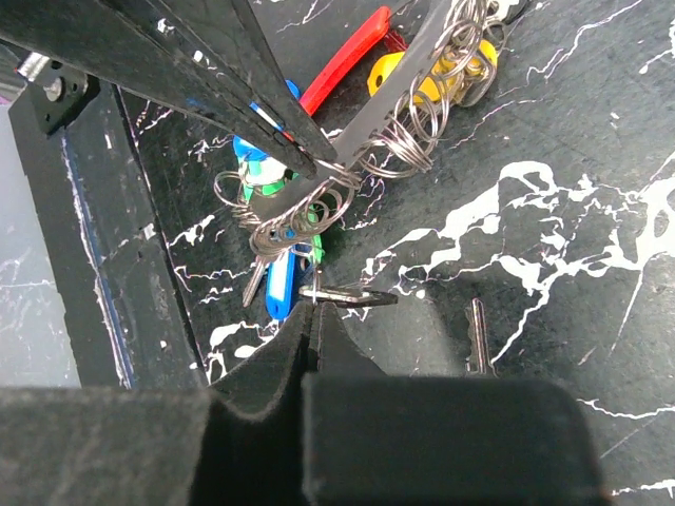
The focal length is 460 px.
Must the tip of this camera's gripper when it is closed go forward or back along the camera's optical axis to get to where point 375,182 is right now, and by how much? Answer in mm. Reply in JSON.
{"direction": "forward", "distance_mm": 69}

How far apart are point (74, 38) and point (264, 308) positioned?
0.174 metres

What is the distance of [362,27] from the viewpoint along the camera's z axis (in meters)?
0.207

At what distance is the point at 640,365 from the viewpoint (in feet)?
0.542

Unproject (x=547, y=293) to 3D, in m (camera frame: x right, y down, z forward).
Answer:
(0.084, 0.016, 0.181)

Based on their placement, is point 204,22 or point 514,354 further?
point 514,354

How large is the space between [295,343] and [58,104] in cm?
34.0

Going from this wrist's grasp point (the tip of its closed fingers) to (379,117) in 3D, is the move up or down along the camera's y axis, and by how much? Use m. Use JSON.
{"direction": "up", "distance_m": 0.066}

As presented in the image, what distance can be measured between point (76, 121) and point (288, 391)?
34.9cm

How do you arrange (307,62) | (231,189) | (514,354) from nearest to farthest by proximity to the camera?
1. (514,354)
2. (307,62)
3. (231,189)

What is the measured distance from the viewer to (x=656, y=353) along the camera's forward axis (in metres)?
0.163

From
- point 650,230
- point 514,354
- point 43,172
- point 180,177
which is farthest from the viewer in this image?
point 43,172

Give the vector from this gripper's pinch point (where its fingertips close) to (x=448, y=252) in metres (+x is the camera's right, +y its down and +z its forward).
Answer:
(0.056, -0.019, 0.052)

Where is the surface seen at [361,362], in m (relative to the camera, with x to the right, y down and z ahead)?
(0.005, 0.022, 0.092)

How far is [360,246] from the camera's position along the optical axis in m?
0.222

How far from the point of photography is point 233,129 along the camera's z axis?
126 mm

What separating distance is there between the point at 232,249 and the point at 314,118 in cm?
8.7

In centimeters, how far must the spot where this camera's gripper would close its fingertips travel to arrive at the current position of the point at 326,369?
6.3

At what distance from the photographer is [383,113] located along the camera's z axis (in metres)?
0.158

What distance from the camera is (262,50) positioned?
0.121 metres

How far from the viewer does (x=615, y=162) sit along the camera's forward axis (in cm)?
16.9

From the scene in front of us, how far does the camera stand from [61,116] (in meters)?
0.341

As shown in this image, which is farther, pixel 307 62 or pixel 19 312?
pixel 19 312

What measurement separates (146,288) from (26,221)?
155mm

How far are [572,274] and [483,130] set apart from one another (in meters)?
0.069

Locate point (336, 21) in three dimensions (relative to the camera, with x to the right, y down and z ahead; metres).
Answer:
(0.000, -0.115, 0.228)

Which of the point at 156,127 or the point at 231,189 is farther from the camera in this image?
the point at 156,127
